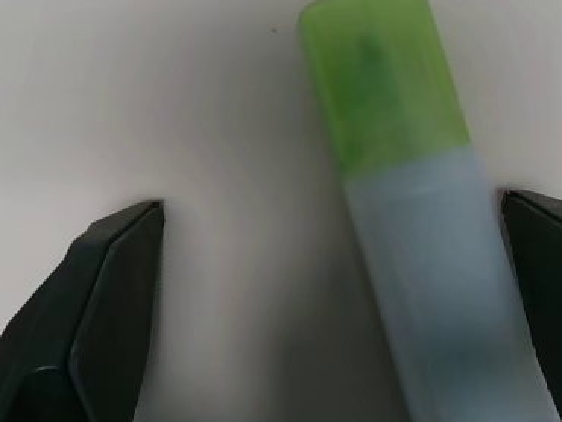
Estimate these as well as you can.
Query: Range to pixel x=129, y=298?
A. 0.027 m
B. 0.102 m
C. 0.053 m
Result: B
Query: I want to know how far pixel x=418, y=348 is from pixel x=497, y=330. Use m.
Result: 0.015 m.
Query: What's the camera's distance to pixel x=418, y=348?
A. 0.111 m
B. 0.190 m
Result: A
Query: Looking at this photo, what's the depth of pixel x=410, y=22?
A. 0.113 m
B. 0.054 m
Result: A
